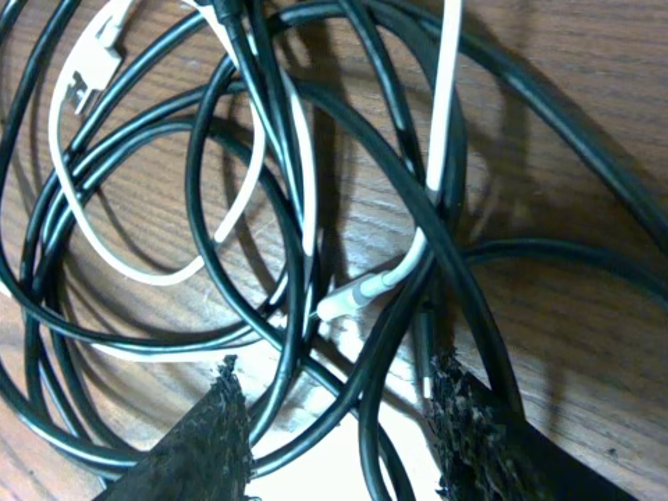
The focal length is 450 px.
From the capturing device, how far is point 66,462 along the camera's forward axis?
7.09 inches

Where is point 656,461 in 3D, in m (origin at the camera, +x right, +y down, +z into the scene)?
(0.072, 0.047, 0.101)

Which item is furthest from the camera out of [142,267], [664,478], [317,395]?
[142,267]

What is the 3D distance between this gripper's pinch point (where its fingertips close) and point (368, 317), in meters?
0.04

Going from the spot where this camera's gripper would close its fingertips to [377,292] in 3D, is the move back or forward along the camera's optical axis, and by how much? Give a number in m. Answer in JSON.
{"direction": "forward", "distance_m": 0.022}

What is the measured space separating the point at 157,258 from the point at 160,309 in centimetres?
1.8

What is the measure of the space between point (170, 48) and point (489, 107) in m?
0.10

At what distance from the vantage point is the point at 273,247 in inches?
5.28

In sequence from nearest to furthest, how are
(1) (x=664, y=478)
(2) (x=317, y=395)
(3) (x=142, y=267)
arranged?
(1) (x=664, y=478), (2) (x=317, y=395), (3) (x=142, y=267)

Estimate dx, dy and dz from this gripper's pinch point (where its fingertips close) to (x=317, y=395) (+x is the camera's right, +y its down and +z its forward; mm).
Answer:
(-2, 8, 38)

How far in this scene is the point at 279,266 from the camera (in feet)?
0.44

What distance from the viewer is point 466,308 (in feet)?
0.29

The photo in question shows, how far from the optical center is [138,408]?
162 millimetres

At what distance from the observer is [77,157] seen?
6.18 inches

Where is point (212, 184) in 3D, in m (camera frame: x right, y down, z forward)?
(-0.038, -0.021, 0.141)

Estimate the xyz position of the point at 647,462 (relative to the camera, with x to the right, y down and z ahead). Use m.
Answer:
(0.070, 0.047, 0.102)

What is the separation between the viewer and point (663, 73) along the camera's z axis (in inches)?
3.71

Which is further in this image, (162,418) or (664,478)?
(162,418)

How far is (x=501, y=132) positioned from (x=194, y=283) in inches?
4.00

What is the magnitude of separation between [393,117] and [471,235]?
1.36 inches

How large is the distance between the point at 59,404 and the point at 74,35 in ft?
0.45

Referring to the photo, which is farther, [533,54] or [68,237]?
[68,237]

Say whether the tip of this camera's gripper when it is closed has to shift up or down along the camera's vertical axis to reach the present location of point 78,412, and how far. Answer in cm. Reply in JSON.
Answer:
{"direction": "down", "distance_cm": 2.8}

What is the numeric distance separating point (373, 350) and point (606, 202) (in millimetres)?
62

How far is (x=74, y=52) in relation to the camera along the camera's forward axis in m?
0.15

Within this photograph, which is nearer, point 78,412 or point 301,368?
point 301,368

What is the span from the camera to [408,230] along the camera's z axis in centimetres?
11.8
